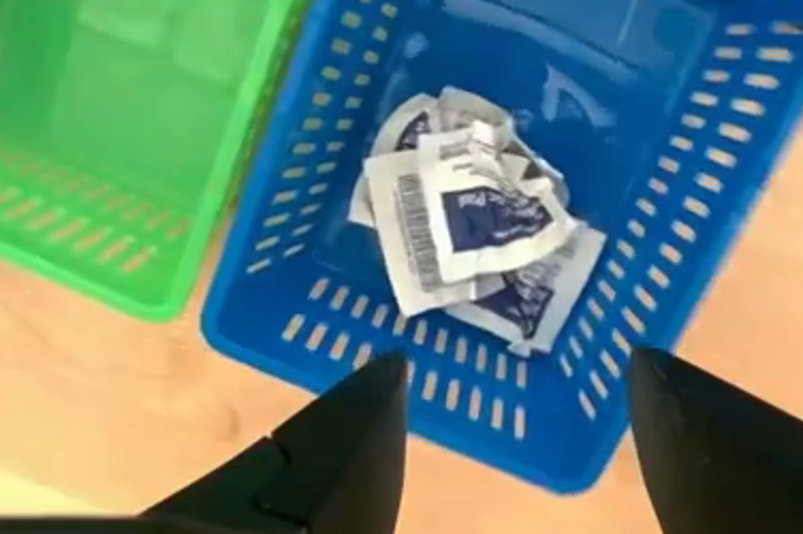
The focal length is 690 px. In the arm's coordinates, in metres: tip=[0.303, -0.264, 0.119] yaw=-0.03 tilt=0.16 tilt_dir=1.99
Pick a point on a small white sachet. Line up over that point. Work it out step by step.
Small white sachet: pixel (524, 310)
Spot straight below the gripper: (507, 254)
Error right in the image ≈ 0.006 m
Error up in the image ≈ -0.023 m
Image right, in the arm's axes = (cos(yaw), sin(yaw)) = (cos(-0.03), sin(-0.03)) = (1.000, -0.030)
Image up, in the arm's axes = (-sin(yaw), cos(yaw)) = (0.030, 1.000)
Move = error right * image right + error up * image up = 0.006 * (1.000, -0.030) + (-0.023) * (0.030, 1.000) = (0.005, -0.023) m
New position = tip + move = (0.303, -0.264) + (0.005, -0.023) = (0.308, -0.287) m
Length of the move = sqrt(0.005^2 + (-0.023)^2) = 0.024 m
Lined up to begin with (within 0.02 m)? 0.024 >= 0.02, so no
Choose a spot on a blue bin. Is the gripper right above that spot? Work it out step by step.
Blue bin: pixel (639, 1)
Spot straight below the gripper: (507, 254)
Error right in the image ≈ 0.037 m
Error up in the image ≈ 0.073 m
Image right, in the arm's axes = (cos(yaw), sin(yaw)) = (cos(-0.03), sin(-0.03)) = (1.000, -0.030)
Image up, in the arm's axes = (-sin(yaw), cos(yaw)) = (0.030, 1.000)
Move = error right * image right + error up * image up = 0.037 * (1.000, -0.030) + 0.073 * (0.030, 1.000) = (0.039, 0.072) m
New position = tip + move = (0.303, -0.264) + (0.039, 0.072) = (0.342, -0.192) m
Length of the move = sqrt(0.039^2 + 0.072^2) = 0.082 m
Lined up (within 0.02 m)? 0.082 >= 0.02, so no
